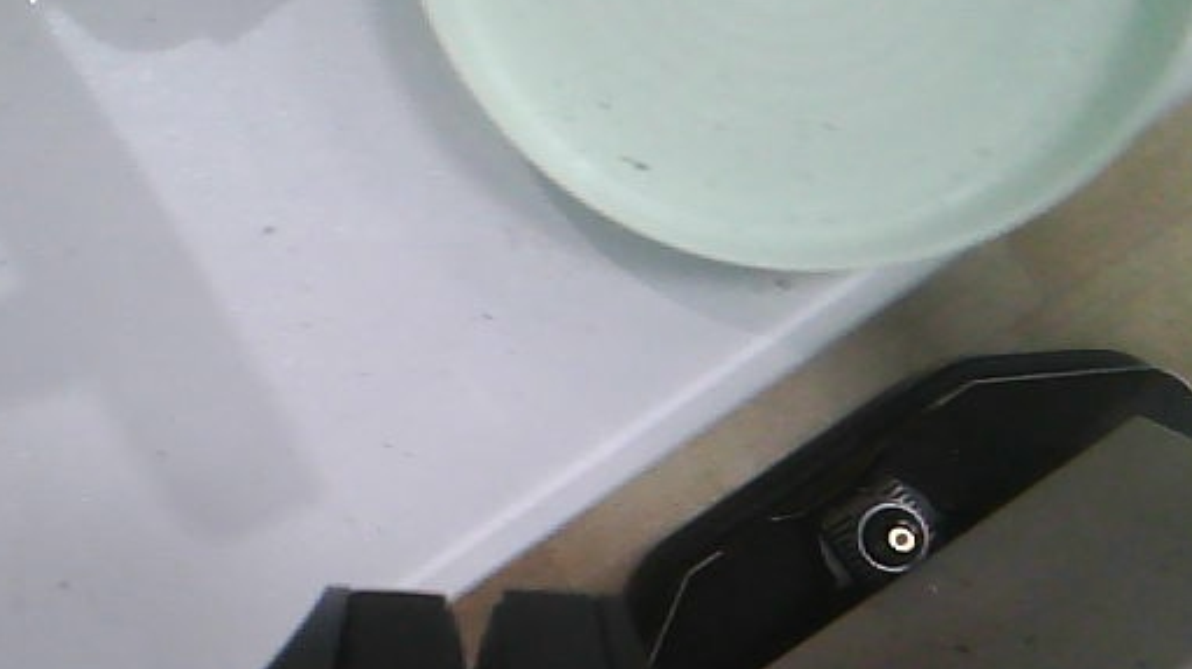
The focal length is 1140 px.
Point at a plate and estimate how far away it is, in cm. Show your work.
Position in the image: (777, 87)
Opposite edges: (472, 88), (1158, 88)
Size in pixels = 1158 - 472 = 686 px
True size ≈ 15.3 cm
Distance = focal length × true size / size in pixels = 1140 × 15.3 / 686 = 25.4 cm
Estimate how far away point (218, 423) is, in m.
0.29
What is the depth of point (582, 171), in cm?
27.4
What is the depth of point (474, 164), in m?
0.28
